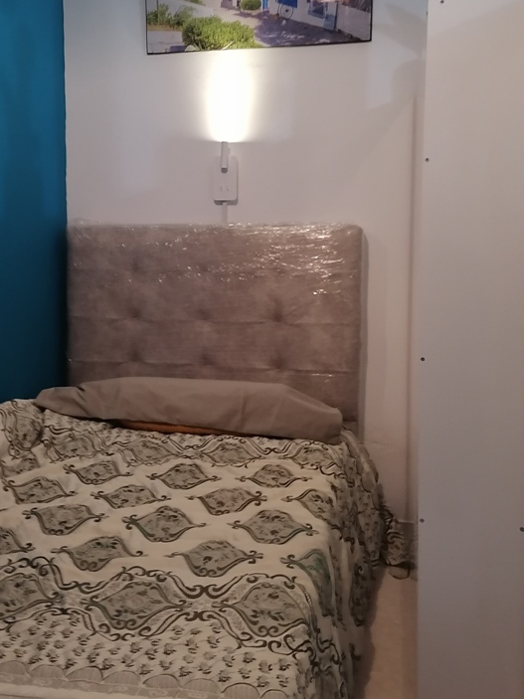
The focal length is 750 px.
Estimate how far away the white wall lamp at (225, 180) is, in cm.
306.3
